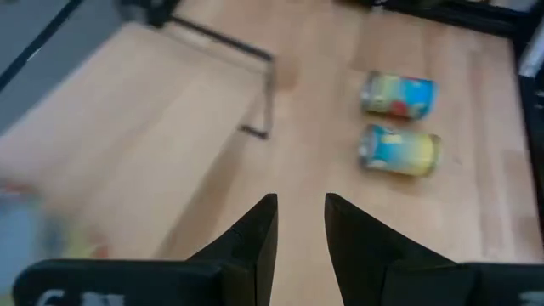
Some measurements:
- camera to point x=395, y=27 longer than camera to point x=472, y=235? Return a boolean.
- true
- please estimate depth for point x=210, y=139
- 0.279 m
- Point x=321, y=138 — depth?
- 0.461 m
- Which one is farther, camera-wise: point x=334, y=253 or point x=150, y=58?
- point x=150, y=58
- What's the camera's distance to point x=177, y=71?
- 0.315 m
